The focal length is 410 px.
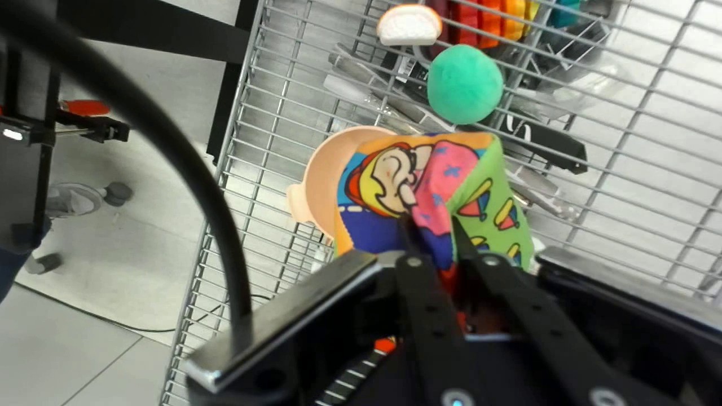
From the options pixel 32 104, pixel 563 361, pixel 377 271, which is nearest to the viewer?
pixel 563 361

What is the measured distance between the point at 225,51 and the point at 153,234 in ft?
2.24

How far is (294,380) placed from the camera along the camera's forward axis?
0.281ft

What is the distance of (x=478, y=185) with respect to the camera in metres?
0.17

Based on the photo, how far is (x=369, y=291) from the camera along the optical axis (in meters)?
0.12

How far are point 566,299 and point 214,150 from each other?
3.733ft

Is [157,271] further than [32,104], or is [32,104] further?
[157,271]

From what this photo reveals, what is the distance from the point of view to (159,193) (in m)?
1.25

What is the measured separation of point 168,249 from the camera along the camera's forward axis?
1302 millimetres

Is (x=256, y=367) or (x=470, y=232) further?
(x=470, y=232)

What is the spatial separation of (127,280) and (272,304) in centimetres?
147.4

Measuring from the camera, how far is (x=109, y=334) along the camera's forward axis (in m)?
1.34

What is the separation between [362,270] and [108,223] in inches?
56.72

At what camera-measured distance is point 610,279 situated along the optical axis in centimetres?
11.8

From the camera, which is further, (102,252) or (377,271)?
(102,252)

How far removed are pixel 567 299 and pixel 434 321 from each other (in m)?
0.05

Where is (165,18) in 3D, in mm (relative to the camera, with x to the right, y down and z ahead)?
(-323, -305, 677)

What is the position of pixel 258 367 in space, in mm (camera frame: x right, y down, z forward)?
(-20, 32, 81)

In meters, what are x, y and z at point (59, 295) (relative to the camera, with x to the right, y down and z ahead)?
(-1.025, 0.305, 1.397)

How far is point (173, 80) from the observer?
1154 millimetres

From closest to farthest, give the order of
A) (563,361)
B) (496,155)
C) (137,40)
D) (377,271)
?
(563,361) < (377,271) < (496,155) < (137,40)

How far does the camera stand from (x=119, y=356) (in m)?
1.28

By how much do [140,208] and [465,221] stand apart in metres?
1.33
